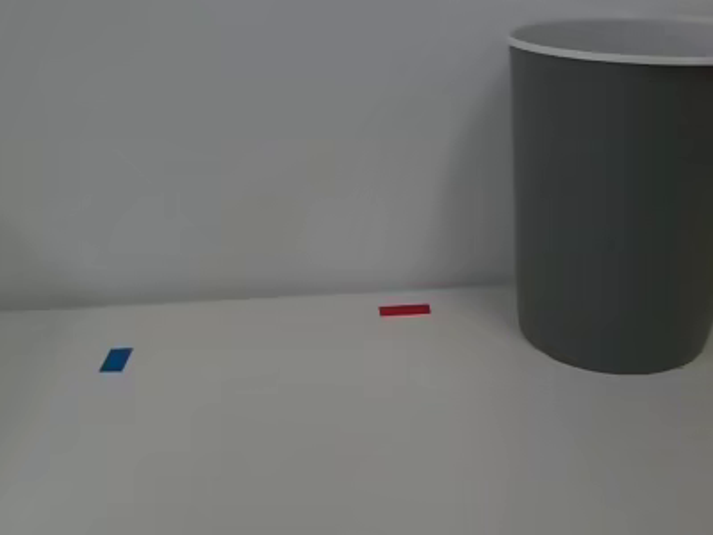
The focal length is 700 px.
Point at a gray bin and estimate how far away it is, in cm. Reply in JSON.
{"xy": [635, 179], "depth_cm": 43.4}
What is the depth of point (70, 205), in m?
0.61
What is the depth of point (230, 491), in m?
0.43
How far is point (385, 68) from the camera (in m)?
0.57
